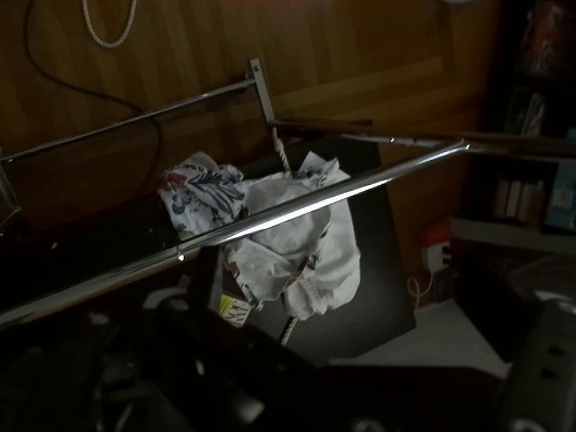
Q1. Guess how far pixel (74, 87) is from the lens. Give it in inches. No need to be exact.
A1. 44 inches

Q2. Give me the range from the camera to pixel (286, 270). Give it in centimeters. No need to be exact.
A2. 91 centimeters

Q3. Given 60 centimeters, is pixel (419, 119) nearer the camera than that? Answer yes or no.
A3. No

